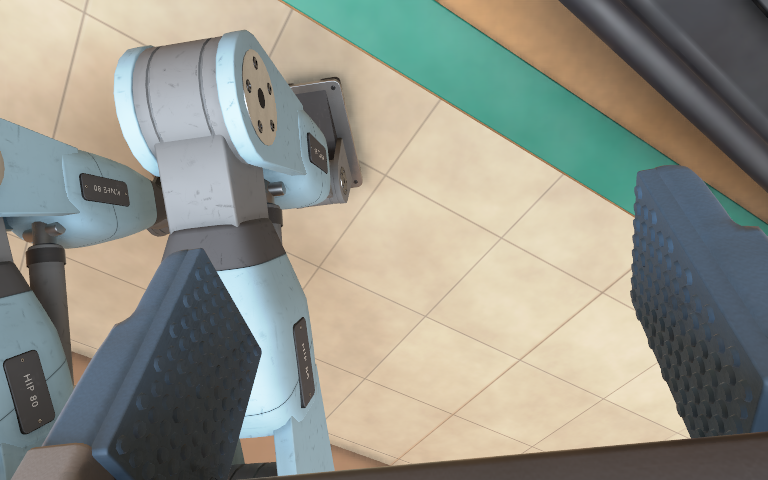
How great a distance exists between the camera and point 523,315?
135.8 centimetres

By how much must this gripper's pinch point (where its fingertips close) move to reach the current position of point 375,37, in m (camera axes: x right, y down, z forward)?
(-0.012, -0.086, 0.081)

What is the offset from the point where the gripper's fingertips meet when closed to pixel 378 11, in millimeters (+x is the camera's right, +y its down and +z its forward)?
(-11, -93, 75)

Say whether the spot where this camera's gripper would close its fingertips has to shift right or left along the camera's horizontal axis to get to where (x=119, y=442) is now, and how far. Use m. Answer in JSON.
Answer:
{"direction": "left", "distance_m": 0.052}

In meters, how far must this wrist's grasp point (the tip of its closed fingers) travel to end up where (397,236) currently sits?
1.089

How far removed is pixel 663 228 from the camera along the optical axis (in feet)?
0.328

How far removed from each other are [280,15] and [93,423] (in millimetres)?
943

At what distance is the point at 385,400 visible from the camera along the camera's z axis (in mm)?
1600

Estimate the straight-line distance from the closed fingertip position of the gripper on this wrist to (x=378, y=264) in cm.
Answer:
114.3

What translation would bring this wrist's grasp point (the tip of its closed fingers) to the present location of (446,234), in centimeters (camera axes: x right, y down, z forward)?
(12.8, -2.0, 107.9)

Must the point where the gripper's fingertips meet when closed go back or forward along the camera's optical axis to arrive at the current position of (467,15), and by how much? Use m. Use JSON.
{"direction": "forward", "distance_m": 0.077}

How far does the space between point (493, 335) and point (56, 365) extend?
1.013m

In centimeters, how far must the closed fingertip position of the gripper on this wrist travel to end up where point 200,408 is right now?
5.6

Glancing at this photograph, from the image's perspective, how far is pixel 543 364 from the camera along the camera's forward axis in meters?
1.471

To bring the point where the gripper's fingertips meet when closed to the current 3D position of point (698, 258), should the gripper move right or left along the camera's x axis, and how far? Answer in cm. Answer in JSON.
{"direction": "right", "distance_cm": 4.2}

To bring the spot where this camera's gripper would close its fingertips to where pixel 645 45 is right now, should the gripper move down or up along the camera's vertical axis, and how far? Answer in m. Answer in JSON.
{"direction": "up", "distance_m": 0.063}

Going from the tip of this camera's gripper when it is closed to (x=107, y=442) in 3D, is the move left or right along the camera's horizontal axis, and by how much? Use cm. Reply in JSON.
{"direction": "left", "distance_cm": 5.3}

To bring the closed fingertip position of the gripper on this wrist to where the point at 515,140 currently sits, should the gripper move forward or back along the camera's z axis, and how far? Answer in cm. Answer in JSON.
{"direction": "forward", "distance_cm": 10.7}

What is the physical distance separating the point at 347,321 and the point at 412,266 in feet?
0.814

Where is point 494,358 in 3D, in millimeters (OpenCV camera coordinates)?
(293, 314, 1464)
